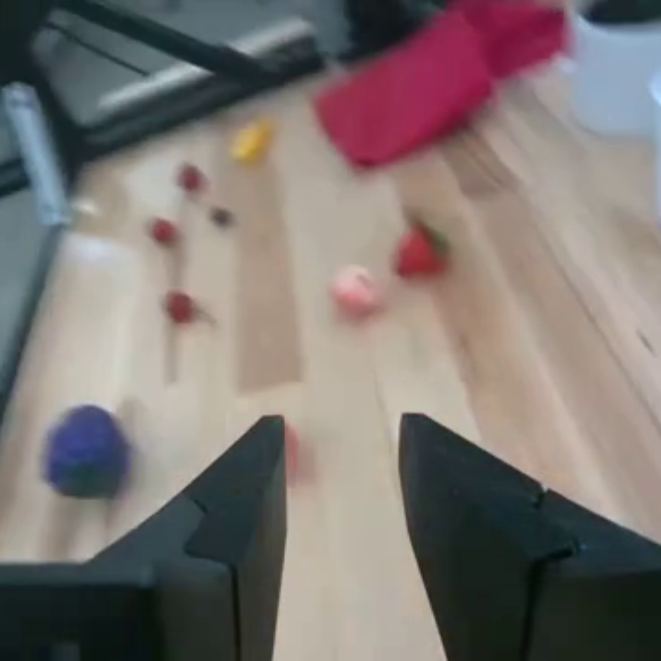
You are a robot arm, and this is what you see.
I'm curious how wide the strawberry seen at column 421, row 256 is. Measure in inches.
Around 1.4 inches.

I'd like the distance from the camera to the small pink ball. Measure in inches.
Around 14.7 inches.

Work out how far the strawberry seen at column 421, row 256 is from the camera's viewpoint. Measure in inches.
Around 15.0 inches.

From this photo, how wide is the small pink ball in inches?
Around 1.3 inches.

